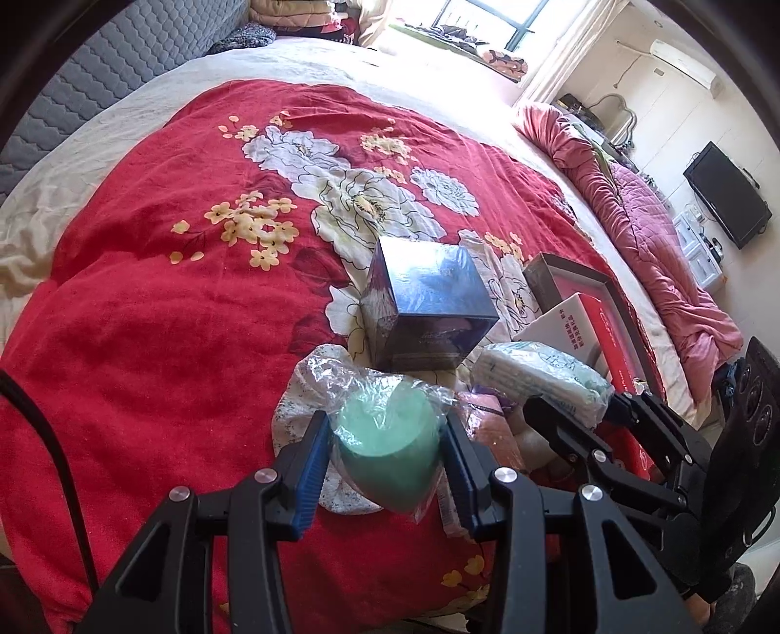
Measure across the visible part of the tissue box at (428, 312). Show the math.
Real size ≈ 9.6 cm
Endpoints: (424, 369), (435, 242)
Apparent size = √((435 - 424)² + (369 - 242)²) = 127 px
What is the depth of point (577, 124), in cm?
80.7
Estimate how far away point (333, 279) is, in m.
0.247
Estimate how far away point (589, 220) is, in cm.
65.3
